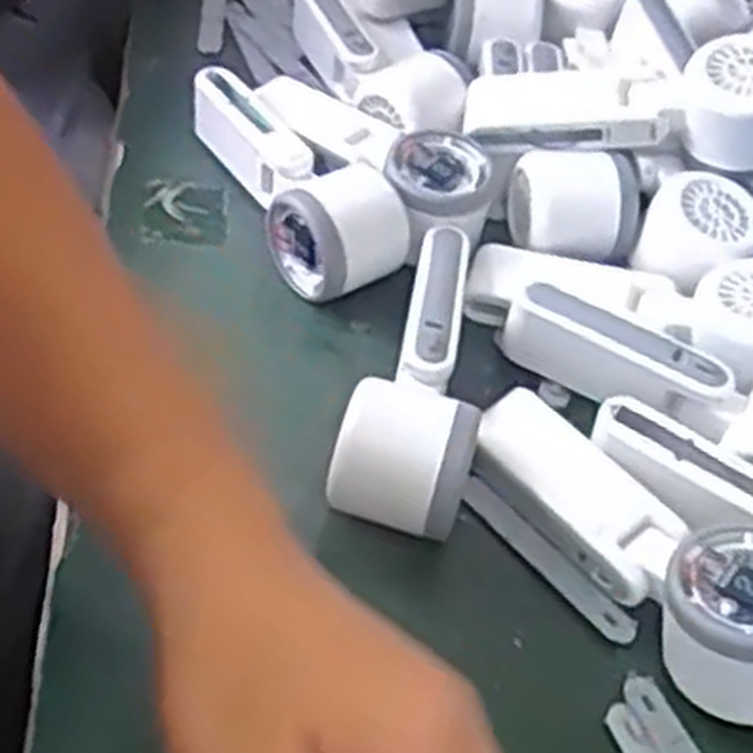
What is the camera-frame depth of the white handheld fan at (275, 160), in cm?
59.7
